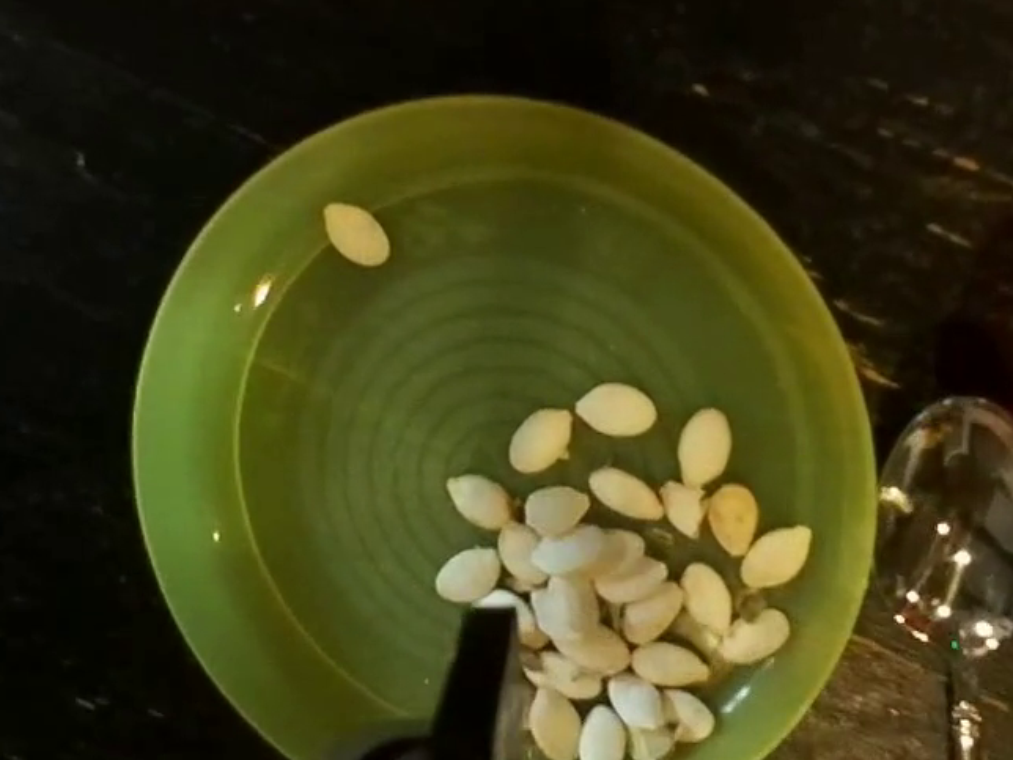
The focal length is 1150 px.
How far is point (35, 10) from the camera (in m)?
0.292
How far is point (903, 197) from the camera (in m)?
0.266
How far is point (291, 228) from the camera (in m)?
0.282
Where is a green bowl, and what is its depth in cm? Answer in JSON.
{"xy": [340, 386], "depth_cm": 29.6}
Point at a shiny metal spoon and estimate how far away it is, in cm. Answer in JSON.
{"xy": [963, 496], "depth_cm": 25.9}
